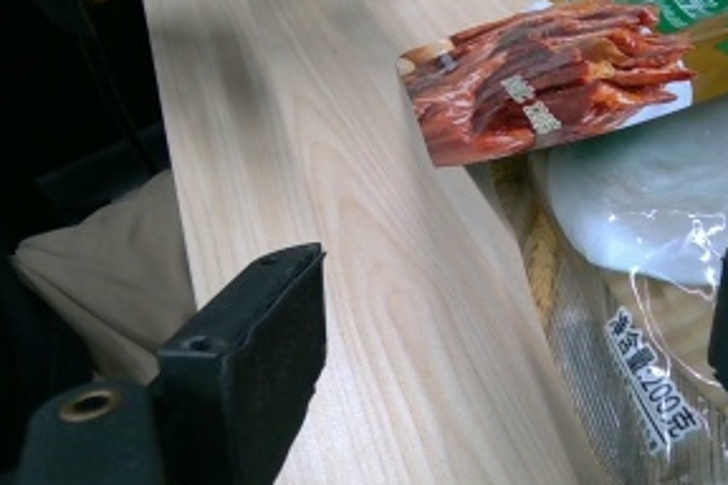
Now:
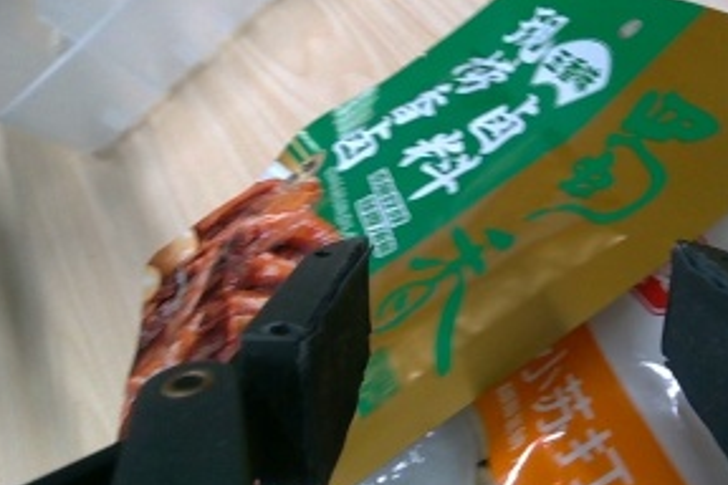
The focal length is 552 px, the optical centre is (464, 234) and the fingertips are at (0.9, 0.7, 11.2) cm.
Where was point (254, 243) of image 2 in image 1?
[555, 21]
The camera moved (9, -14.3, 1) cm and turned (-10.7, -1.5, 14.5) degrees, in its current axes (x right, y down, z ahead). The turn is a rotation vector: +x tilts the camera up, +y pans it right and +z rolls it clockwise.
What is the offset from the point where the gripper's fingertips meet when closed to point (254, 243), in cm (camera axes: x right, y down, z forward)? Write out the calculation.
Same point in image 1: (555, 21)
Lens distortion: small
Without the rotation = (555, 21) rotated by (10.7, 1.5, -14.5) degrees = (504, -129)
Shift in y = -129 - 243 = -372 px
Pixels from centre = -129 - 234 = -363 px
Depth = (focal length * move down - pixels from centre * move ahead) / shift = (552 * (-14.3) - (-363) * 1) / (-372) = (-7893.6 - (-363)) / (-372) = -7530.6 / (-372) = 20.2 cm
Right of the camera = (x - centre x) * depth / focal length = (254 - 464) * 20.2 / 552 = -7.7 cm
Down from the camera = (y - centre y) * depth / focal length = (243 - 234) * 20.2 / 552 = 0.3 cm
From the fingertips = (right, down, depth) - fingertips = (-7.7, 0.3, 20.2) - (0.9, 0.7, 11.2) = (-8.6, -0.4, 9.0) cm
Between the fingers? no
